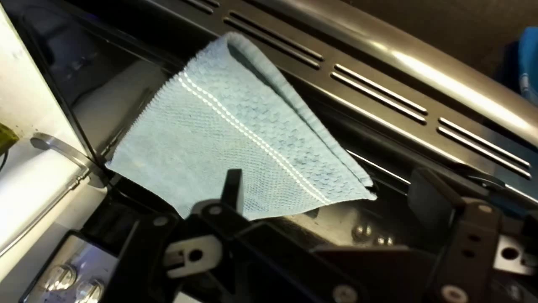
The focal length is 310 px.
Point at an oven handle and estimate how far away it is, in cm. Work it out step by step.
Location: (420, 63)
Opposite edges: (398, 68), (414, 37)
Apparent size = sqrt((414 - 398)^2 + (68 - 37)^2) = 35 px
True size: about 2.8 cm
Depth = focal length * true size / apparent size = 310 * 2.8 / 35 = 24.8 cm
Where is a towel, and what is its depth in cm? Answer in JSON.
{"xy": [235, 138], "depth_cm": 30.7}
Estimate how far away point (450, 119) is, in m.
0.320
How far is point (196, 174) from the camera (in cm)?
41.4
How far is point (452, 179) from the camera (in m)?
0.287
